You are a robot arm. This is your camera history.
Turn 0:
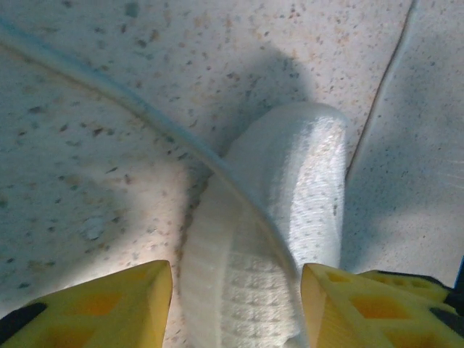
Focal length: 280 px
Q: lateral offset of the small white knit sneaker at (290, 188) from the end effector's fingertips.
19 millimetres right

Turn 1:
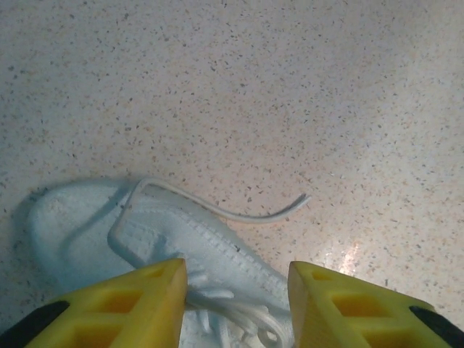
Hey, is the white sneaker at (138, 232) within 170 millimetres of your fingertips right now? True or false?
true

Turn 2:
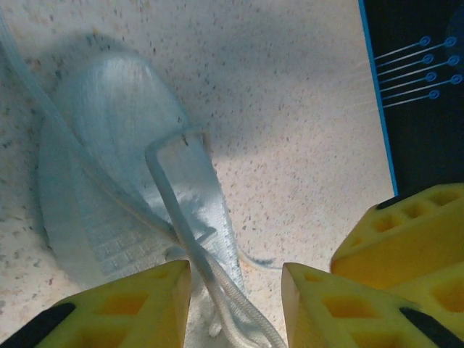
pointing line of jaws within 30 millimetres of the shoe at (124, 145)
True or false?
false

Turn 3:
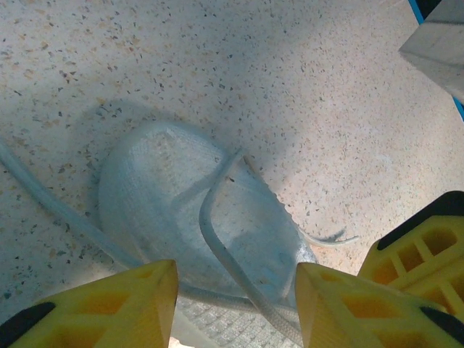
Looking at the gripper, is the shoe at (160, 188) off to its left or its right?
left

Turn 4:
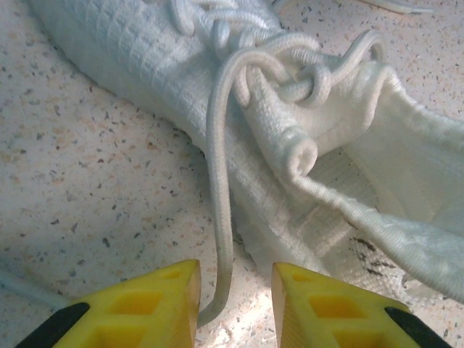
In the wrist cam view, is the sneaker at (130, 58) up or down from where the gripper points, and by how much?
64 millimetres up

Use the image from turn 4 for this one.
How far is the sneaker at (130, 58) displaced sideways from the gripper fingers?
40 millimetres left

